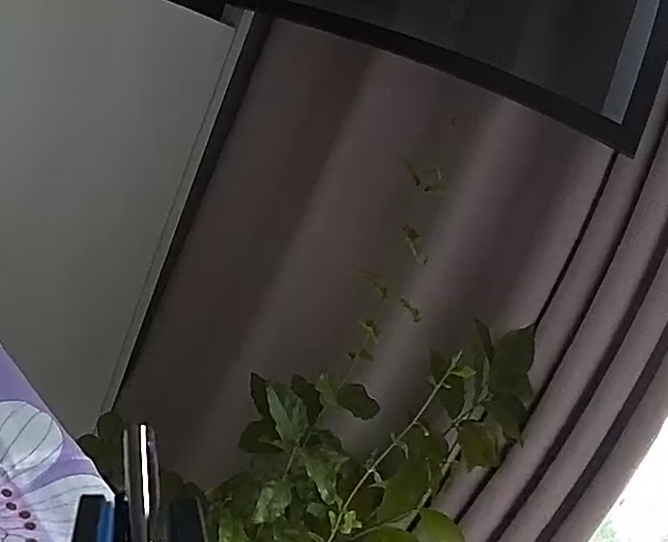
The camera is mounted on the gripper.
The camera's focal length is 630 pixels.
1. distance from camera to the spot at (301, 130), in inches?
About 32.0 inches from the camera.
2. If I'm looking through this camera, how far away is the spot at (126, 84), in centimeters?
The spot at (126, 84) sits about 68.2 centimeters away.
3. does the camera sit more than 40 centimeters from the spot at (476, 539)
yes
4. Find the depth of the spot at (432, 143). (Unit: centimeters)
Estimated at 71.0 centimeters.
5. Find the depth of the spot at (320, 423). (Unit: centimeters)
I'd say 63.6 centimeters.
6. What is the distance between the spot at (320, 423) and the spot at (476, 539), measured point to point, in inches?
It comes to 9.0 inches.
